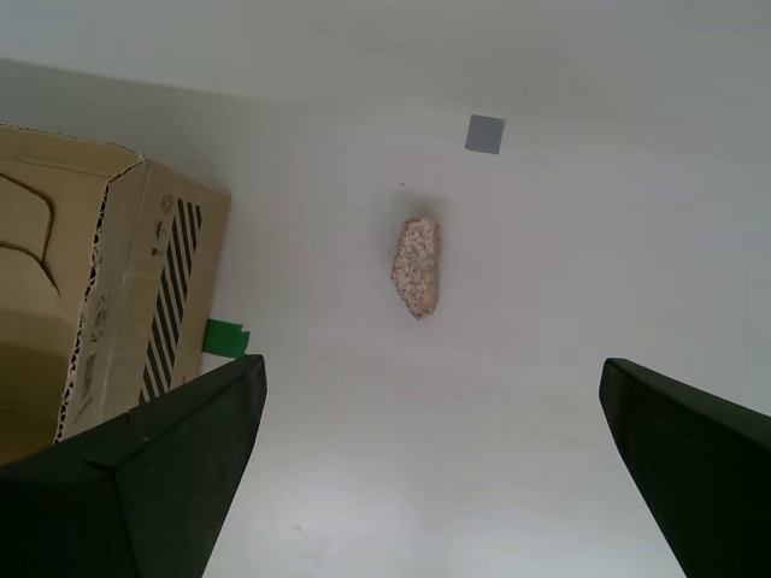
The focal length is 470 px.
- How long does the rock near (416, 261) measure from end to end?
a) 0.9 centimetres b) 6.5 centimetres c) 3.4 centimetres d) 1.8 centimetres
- b)
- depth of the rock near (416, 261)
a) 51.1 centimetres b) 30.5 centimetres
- b)
